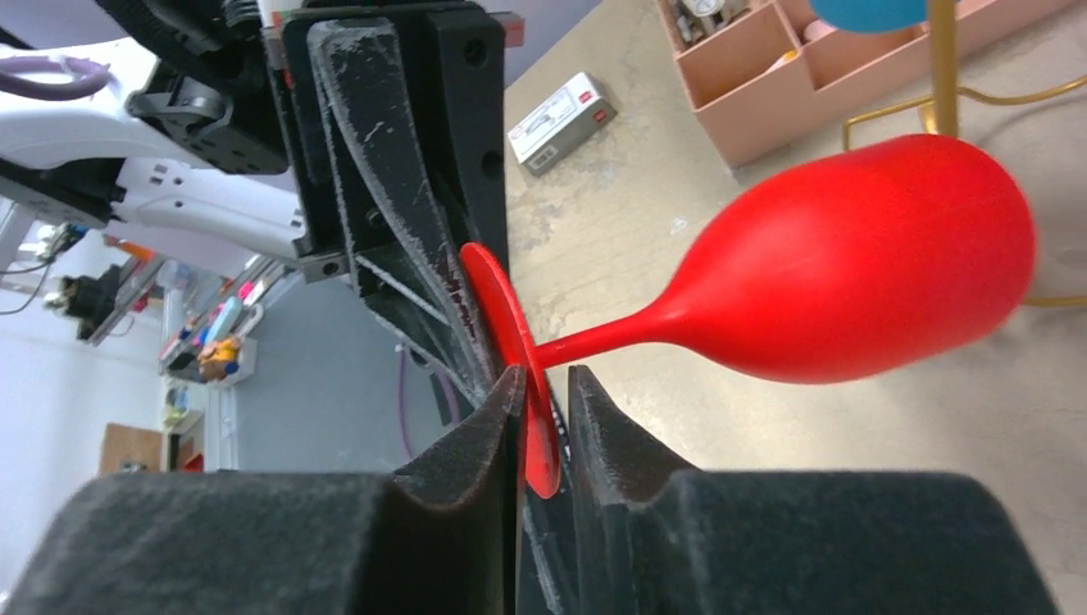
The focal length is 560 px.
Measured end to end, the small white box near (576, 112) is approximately 11.2 cm.
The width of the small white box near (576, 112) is 6.0 cm.
